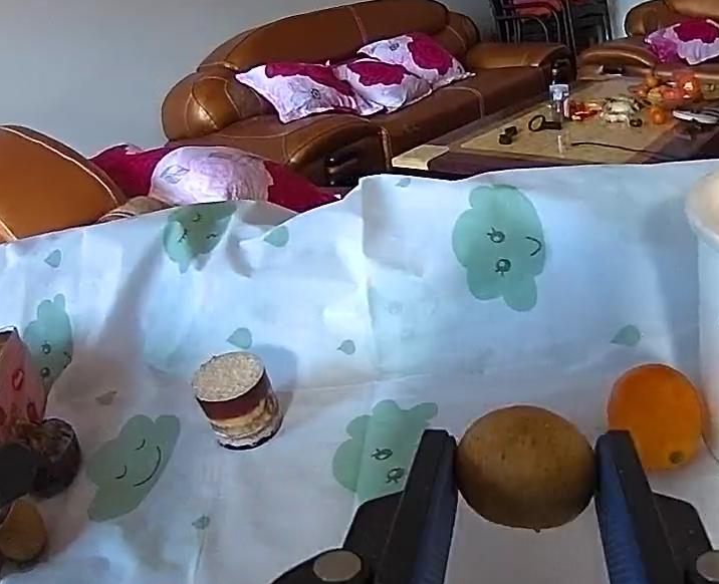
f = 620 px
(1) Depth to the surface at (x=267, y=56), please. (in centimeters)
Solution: 268.4 centimeters, roughly.
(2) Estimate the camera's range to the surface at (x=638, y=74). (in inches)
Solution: Approximately 114.5 inches.
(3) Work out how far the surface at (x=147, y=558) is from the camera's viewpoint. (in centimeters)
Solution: 21.6 centimeters.
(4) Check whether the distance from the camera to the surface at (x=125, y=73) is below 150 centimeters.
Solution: no
